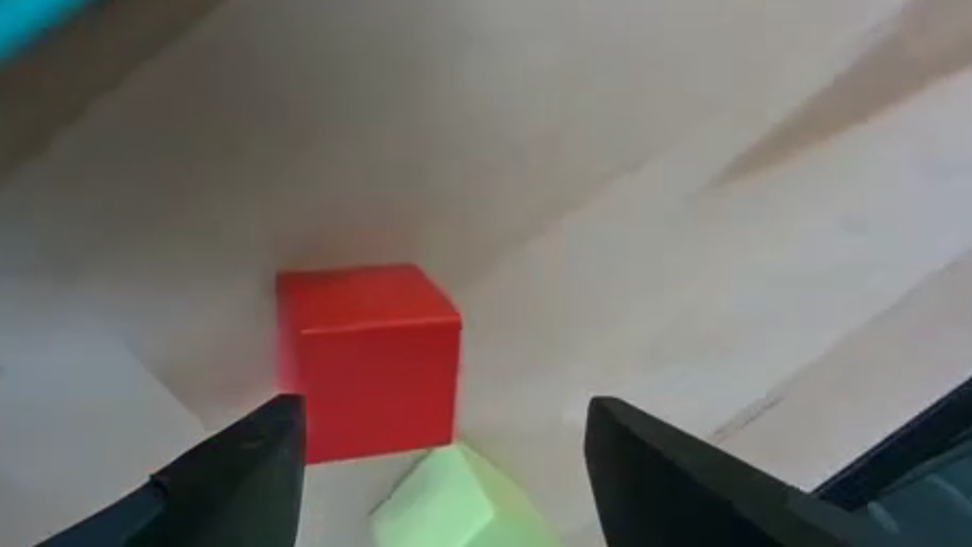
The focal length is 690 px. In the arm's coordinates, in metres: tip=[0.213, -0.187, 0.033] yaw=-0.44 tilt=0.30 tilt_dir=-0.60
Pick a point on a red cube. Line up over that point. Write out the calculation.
Red cube: pixel (366, 356)
Going straight down, the gripper lands at: (417, 372)
Offset right in the picture ~ -0.010 m
Offset up in the picture ~ 0.004 m
Picture right, in the arm's axes = (cos(yaw), sin(yaw)) = (cos(-0.44), sin(-0.44)) = (0.905, -0.426)
Picture up, in the arm's axes = (-sin(yaw), cos(yaw)) = (0.426, 0.905)
Move = offset right * picture right + offset up * picture up = -0.010 * (0.905, -0.426) + 0.004 * (0.426, 0.905) = (-0.007, 0.008) m
New position = tip + move = (0.213, -0.187) + (-0.007, 0.008) = (0.206, -0.179) m
Length of the move = sqrt((-0.007)**2 + 0.008**2) = 0.011 m
Lined up before the move (within 0.02 m)? 0.011 < 0.02, so yes
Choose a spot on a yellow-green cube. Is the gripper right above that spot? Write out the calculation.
Yellow-green cube: pixel (466, 545)
Going straight down, the gripper lands at: (417, 372)
Offset right in the picture ~ 0.010 m
Offset up in the picture ~ -0.043 m
Picture right, in the arm's axes = (cos(yaw), sin(yaw)) = (cos(-0.44), sin(-0.44)) = (0.905, -0.426)
Picture up, in the arm's axes = (-sin(yaw), cos(yaw)) = (0.426, 0.905)
Move = offset right * picture right + offset up * picture up = 0.010 * (0.905, -0.426) + (-0.043) * (0.426, 0.905) = (-0.009, -0.043) m
New position = tip + move = (0.213, -0.187) + (-0.009, -0.043) = (0.204, -0.230) m
Length of the move = sqrt((-0.009)**2 + (-0.043)**2) = 0.044 m
Lined up (within 0.02 m)? 0.044 >= 0.02, so no
